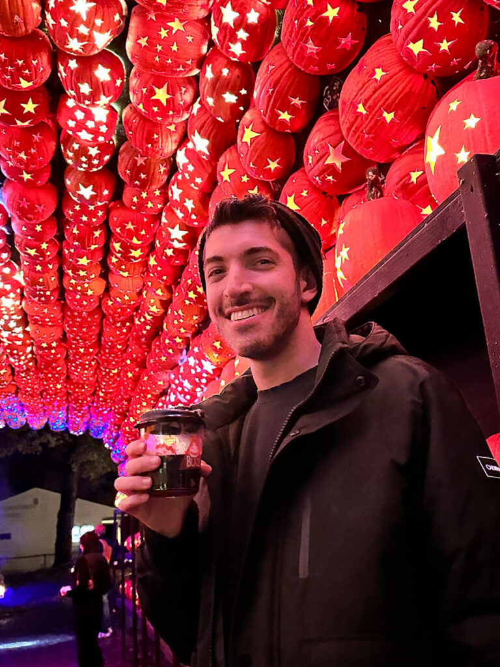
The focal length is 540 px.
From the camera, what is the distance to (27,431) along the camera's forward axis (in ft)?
57.2

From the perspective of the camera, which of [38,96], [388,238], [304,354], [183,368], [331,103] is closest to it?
[304,354]

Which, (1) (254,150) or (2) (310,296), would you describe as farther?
(1) (254,150)

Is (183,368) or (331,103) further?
(183,368)

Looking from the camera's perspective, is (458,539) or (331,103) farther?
(331,103)

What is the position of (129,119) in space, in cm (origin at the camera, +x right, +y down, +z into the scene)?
(-82, -146, 369)

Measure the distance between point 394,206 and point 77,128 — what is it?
8.45 feet

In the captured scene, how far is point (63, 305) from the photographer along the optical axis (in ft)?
22.8

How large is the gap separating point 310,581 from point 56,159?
16.1 feet

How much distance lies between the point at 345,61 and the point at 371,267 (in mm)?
1091

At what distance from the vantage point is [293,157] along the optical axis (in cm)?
309

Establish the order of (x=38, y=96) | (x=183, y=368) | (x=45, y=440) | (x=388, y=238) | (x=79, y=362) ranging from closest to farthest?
(x=388, y=238) → (x=38, y=96) → (x=183, y=368) → (x=79, y=362) → (x=45, y=440)

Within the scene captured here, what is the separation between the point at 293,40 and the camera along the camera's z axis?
2.40 metres

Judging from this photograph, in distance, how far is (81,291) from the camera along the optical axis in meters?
6.07

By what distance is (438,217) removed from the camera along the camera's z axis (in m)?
1.29

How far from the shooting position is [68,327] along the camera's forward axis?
7.27m

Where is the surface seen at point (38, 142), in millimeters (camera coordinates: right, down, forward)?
(-1527, -1376, 3902)

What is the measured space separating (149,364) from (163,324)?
87cm

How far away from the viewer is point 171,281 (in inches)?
212

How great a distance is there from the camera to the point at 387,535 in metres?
0.97

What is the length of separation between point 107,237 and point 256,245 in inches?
186

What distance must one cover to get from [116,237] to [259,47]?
2.60 meters

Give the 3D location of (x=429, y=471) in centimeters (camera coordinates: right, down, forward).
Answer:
(33, 26, 100)
